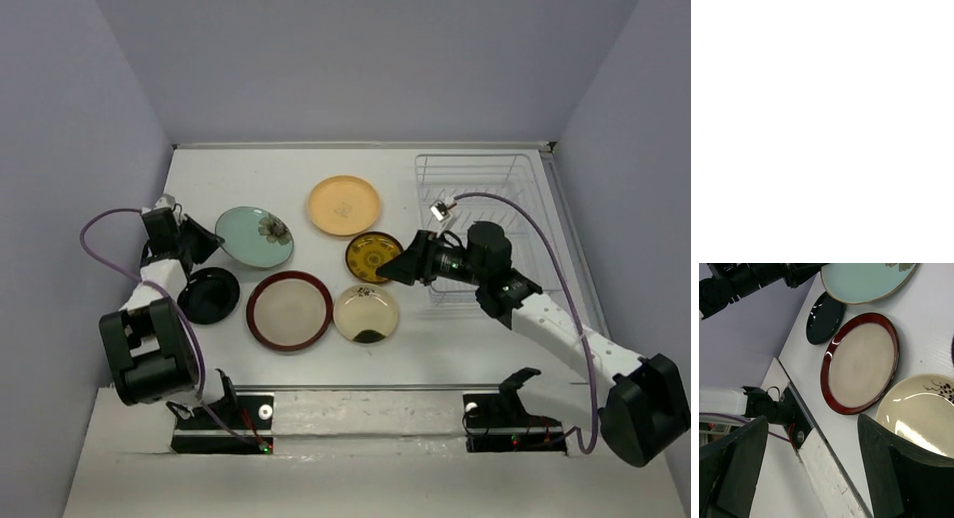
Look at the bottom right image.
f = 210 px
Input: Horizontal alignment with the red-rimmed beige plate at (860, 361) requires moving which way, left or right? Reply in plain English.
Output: Aligning the TCP with the red-rimmed beige plate at (860, 361) requires a shift to the right.
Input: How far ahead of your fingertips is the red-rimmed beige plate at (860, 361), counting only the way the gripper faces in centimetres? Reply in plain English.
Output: The forward offset of the red-rimmed beige plate at (860, 361) from the gripper's fingertips along the tool axis is 23.7 cm.
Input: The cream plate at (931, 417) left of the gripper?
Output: No
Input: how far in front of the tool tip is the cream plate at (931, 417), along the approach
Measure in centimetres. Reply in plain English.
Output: Along the tool axis, the cream plate at (931, 417) sits beyond the tool tip by 7.6 cm.
